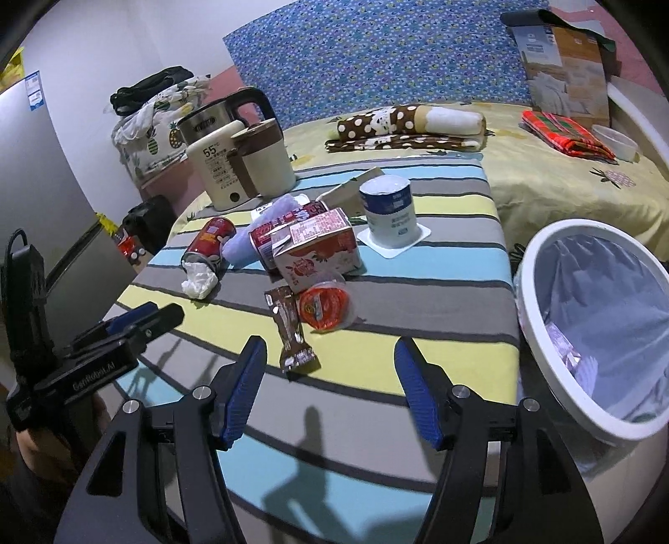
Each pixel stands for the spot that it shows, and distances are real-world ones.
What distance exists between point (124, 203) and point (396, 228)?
1.556 m

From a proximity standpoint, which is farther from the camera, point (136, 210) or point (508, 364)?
point (136, 210)

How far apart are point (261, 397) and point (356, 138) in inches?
30.86

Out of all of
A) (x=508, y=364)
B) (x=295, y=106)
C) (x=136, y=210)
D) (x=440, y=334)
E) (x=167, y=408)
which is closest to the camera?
(x=167, y=408)

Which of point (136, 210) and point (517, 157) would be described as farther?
point (136, 210)

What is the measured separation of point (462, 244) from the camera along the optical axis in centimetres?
22.2

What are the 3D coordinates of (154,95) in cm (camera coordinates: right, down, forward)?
(-83.0, -87.5, 78.4)

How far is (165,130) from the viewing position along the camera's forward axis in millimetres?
861

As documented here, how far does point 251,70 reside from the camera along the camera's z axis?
1.152m

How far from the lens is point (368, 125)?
0.684 meters

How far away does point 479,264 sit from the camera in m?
0.198

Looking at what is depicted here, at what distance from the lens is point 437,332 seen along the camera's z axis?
16.8 cm

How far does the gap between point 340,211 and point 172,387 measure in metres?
0.231

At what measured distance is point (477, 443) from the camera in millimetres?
51

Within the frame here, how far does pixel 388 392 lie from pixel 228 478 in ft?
0.414

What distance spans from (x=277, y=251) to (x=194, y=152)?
1.166 feet

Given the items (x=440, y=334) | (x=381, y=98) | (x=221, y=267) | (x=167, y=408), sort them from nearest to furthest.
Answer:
1. (x=167, y=408)
2. (x=440, y=334)
3. (x=221, y=267)
4. (x=381, y=98)

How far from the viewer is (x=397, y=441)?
124 mm

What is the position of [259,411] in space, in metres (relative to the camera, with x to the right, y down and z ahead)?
(-0.048, 0.096, 0.162)

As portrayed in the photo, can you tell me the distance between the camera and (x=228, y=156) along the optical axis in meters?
0.356

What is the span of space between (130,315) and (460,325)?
0.279 meters

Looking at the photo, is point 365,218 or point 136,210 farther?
point 136,210

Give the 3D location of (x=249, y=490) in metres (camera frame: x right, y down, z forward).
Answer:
(-0.050, 0.137, 0.118)
